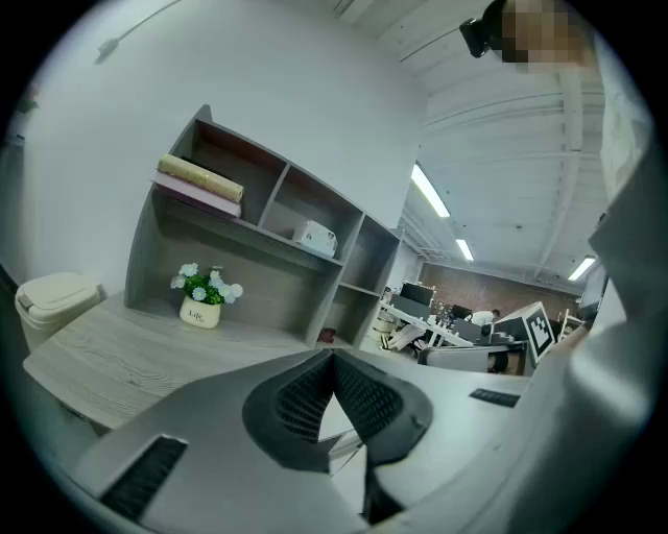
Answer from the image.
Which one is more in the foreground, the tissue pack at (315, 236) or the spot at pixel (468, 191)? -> The tissue pack at (315, 236)
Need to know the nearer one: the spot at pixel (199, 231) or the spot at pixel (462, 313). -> The spot at pixel (199, 231)
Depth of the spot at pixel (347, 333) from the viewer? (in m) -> 0.784 m
